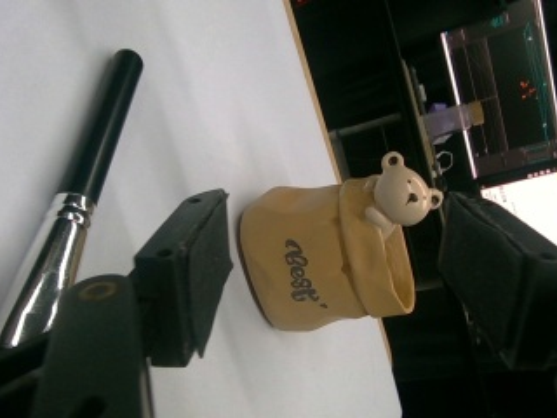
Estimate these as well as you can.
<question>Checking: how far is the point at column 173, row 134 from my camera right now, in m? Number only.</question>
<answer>0.184</answer>
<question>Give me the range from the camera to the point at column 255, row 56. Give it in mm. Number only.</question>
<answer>291</answer>
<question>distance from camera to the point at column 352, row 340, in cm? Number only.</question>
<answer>33.6</answer>
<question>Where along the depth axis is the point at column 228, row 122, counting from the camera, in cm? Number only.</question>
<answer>23.3</answer>
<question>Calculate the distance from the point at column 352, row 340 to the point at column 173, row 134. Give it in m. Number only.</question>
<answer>0.245</answer>
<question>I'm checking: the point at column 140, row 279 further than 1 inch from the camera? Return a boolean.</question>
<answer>True</answer>
